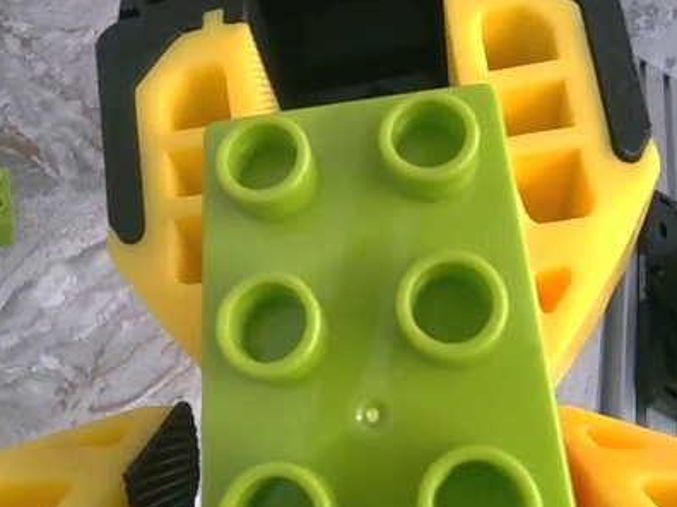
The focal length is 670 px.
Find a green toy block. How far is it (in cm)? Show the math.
Position in the image: (385, 458)
Edge pixels: (206, 348), (541, 341)
Size in pixels = √((541 - 206)² + (348 - 341)²) = 335 px
Real size ≈ 3.0 cm
Distance = focal length · real size / size in pixels = 670 · 3.0 / 335 = 6.0 cm
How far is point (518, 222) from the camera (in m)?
0.063
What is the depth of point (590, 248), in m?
0.091
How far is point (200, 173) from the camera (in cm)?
10.3
